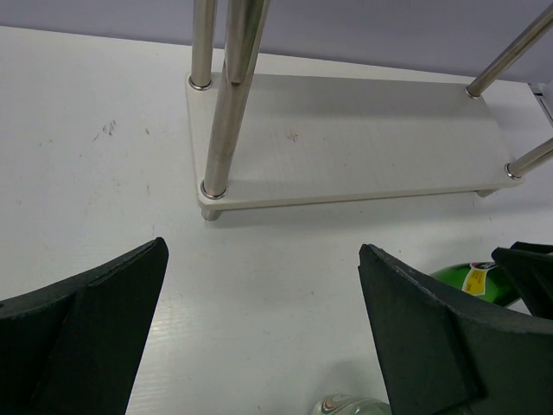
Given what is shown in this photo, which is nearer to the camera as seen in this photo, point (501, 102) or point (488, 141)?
point (488, 141)

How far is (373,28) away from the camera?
1.826 ft

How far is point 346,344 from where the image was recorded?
0.413 meters

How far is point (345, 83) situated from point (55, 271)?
45.8 cm

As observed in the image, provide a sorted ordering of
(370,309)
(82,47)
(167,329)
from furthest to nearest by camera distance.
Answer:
(82,47) > (167,329) > (370,309)

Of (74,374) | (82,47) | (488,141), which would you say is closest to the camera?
(74,374)

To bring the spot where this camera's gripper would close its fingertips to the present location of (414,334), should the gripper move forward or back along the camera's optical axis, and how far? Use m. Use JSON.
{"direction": "back", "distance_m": 0.058}

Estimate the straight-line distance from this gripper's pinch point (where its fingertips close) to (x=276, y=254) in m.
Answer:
0.293

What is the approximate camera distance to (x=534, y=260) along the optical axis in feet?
0.985

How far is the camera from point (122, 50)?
1.695ft

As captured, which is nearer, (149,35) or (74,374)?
(74,374)

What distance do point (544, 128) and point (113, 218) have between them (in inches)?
32.85

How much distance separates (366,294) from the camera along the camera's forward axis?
13.8 centimetres

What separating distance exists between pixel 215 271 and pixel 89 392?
32.3 cm

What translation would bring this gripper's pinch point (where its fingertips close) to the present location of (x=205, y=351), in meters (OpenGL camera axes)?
(-0.071, -0.139, -0.222)

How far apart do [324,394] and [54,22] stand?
24.50 inches

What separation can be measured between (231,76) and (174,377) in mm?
305

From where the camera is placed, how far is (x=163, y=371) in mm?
354

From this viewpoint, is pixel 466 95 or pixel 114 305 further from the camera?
pixel 466 95

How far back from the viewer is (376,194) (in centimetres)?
44.9

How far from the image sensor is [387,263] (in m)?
0.116

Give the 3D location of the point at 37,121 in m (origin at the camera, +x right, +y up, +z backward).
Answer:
(-0.310, 0.115, -0.436)

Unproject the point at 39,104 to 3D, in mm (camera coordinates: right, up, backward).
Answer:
(-315, 141, -446)

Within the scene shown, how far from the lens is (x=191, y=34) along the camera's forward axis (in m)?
0.532

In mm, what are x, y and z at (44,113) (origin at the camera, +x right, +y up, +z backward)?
(-305, 127, -442)

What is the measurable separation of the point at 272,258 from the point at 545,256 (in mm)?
280

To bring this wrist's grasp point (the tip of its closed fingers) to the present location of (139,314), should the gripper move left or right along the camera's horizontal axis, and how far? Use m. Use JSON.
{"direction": "left", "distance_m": 0.043}
